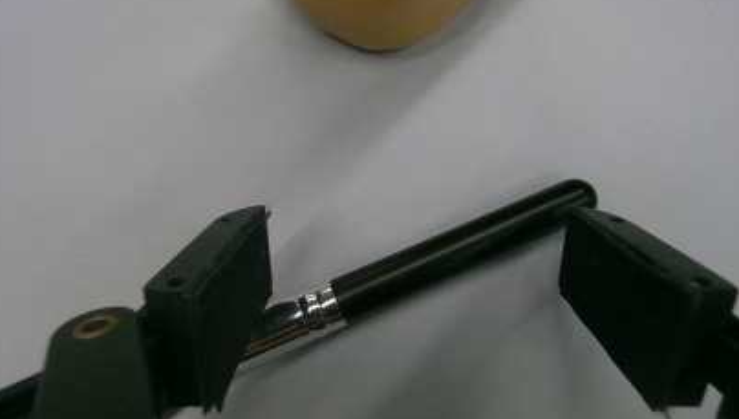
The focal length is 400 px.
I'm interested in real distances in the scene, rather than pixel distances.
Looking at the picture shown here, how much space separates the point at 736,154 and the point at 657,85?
0.029 meters

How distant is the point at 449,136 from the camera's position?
0.121 metres

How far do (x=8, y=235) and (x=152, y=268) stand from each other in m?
0.050

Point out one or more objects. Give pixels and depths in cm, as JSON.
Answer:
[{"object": "black-handled brush", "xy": [445, 262], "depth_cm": 10.2}, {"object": "tan cup", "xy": [385, 15], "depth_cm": 11.1}, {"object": "white tabletop", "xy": [125, 105], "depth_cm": 13.4}]

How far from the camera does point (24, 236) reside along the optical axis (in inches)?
4.84

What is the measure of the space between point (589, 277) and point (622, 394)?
0.039 metres

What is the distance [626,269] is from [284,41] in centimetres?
12.2

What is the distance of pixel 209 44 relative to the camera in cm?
13.9

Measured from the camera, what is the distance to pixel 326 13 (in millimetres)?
115

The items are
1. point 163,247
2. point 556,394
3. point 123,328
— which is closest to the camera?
point 123,328

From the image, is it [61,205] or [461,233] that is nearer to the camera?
[461,233]

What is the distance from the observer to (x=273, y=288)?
0.112m

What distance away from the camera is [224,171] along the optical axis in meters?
0.124

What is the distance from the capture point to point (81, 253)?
12.0 centimetres

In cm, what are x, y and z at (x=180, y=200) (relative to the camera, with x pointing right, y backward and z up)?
(-5.8, -12.2, 0.3)

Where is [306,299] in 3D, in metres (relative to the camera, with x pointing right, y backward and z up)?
(-0.016, -0.103, -0.023)

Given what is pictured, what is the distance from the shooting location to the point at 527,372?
0.328 feet
